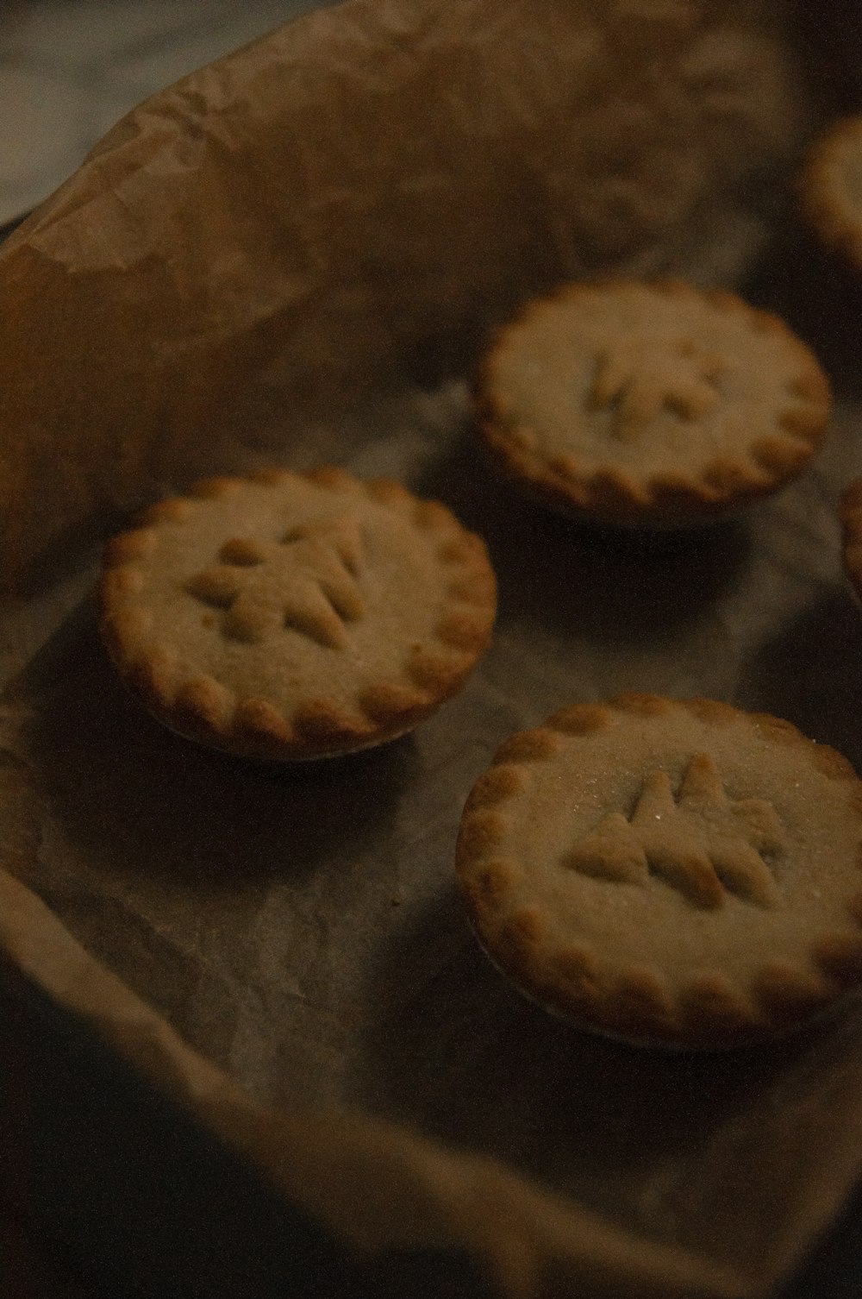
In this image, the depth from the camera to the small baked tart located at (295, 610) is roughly 37.4 cm.
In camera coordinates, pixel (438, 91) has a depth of 41.9 cm.
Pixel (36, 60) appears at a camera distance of 41.3 cm.
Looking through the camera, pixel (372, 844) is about 37.5 cm away.
